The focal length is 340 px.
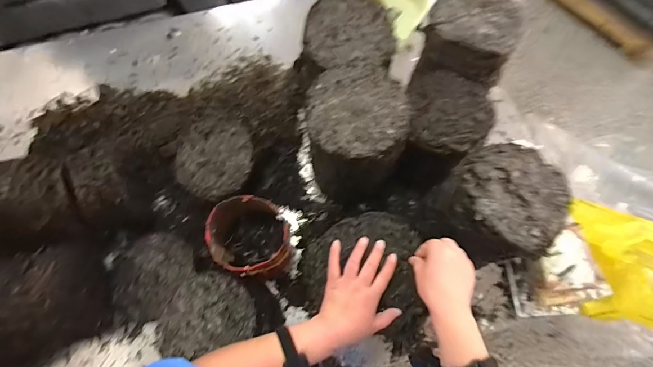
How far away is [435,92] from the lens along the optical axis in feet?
2.463

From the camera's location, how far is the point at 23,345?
0.620m

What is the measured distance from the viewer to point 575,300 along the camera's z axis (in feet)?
2.630

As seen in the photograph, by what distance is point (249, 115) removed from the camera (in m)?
0.948

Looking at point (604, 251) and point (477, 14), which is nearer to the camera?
point (477, 14)

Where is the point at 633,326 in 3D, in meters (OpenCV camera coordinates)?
(1.142, 0.534, 1.252)

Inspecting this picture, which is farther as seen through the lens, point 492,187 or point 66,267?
point 66,267

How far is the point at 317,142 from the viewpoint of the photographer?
24.26 inches

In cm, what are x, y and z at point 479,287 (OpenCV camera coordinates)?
(37.9, 25.6, 83.0)

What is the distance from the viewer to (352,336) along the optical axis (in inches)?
20.27

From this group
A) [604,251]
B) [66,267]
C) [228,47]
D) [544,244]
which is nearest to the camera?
[544,244]

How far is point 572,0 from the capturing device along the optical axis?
5.999 ft

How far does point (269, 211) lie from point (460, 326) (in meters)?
0.430

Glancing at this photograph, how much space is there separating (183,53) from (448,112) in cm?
81.6

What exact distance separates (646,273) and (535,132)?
837 mm

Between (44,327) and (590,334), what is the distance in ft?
5.802

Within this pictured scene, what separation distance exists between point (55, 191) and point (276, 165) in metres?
0.486

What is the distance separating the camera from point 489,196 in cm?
58.1

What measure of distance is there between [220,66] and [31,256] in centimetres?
68.0

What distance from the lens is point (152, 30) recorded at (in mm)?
1083

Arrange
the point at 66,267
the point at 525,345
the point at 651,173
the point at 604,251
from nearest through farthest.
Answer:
1. the point at 66,267
2. the point at 604,251
3. the point at 525,345
4. the point at 651,173

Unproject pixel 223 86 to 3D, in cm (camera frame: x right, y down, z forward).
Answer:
(-30.7, -29.0, 100.3)
